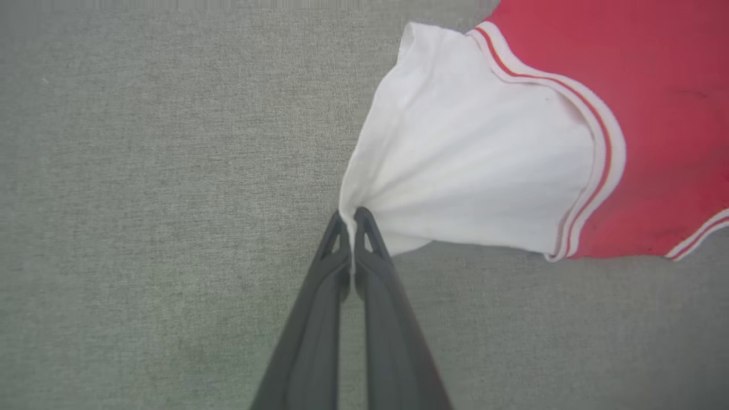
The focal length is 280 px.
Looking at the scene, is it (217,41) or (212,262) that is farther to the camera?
(217,41)

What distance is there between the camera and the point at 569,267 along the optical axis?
153 mm

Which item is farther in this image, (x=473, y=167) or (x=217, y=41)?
(x=217, y=41)

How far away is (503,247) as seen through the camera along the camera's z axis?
0.497 ft

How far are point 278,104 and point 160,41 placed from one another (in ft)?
0.292

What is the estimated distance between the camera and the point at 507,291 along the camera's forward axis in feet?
0.487

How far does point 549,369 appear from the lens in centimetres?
14.5

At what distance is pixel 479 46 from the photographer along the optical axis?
14.5 centimetres

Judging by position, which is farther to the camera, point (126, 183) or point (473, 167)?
point (126, 183)

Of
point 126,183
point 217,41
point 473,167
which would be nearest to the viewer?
point 473,167

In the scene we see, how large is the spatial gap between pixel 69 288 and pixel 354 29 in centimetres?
21.5

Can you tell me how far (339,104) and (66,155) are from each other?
0.155 m

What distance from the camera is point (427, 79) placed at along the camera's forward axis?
12.9 cm

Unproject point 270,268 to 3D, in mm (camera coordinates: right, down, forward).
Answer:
(-47, 37, 142)

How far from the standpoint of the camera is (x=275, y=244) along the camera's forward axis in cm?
14.4

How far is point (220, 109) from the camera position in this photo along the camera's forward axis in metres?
0.157

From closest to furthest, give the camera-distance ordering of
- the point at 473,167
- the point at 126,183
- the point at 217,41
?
1. the point at 473,167
2. the point at 126,183
3. the point at 217,41

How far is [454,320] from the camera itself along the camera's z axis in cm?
14.5

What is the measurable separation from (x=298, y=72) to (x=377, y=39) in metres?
0.055

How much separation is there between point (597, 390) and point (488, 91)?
0.570 feet

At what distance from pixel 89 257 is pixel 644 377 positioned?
0.313m

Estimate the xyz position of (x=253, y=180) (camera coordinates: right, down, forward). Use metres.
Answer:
(-0.058, -0.008, 0.149)

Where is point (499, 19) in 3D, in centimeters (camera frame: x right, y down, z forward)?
(7.9, -10.2, 15.7)
